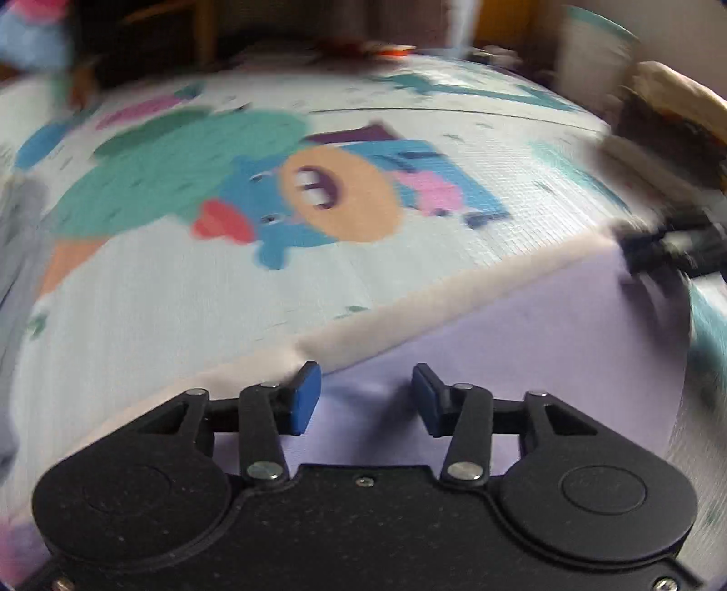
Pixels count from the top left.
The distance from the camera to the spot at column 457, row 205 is 12.6 in.
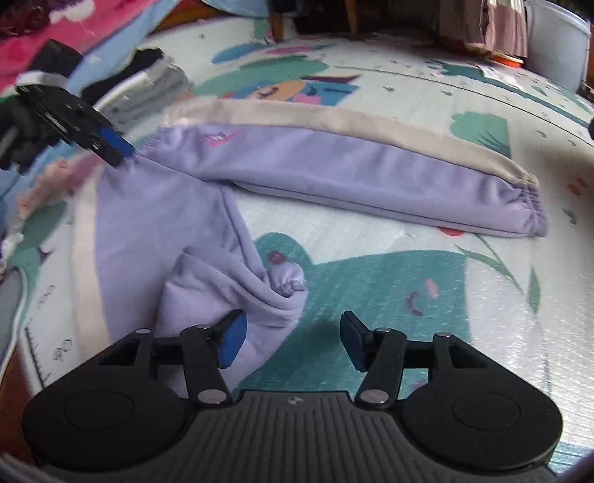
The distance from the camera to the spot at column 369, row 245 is 8.0 in.
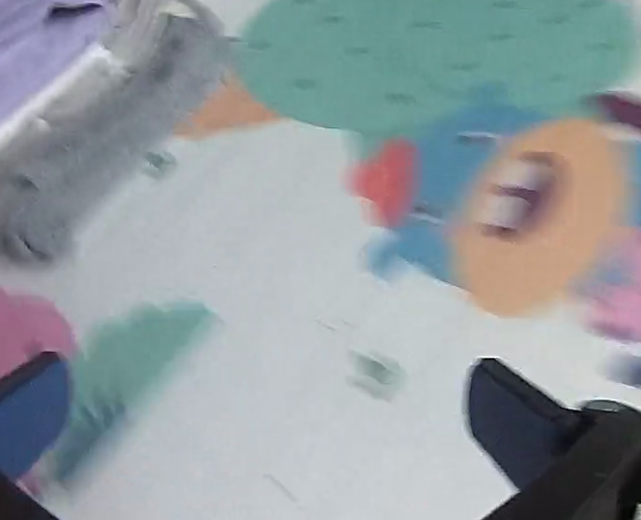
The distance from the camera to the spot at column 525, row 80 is 19.7 in.
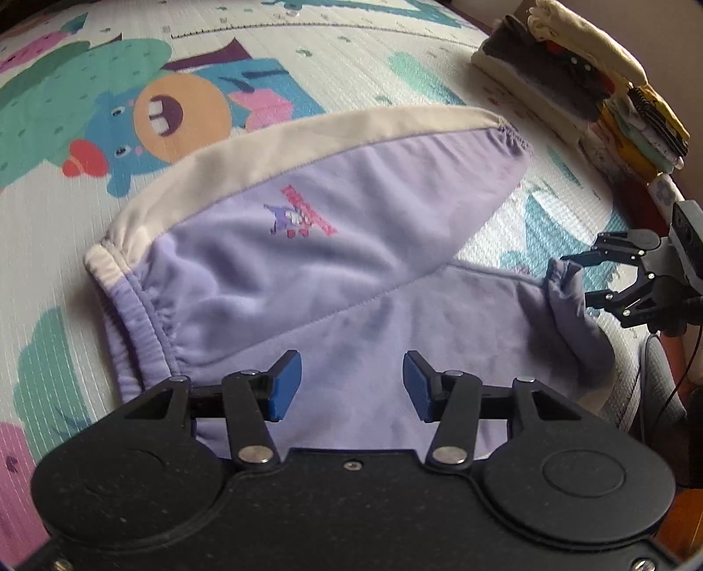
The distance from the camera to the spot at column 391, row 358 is 8.8 in.
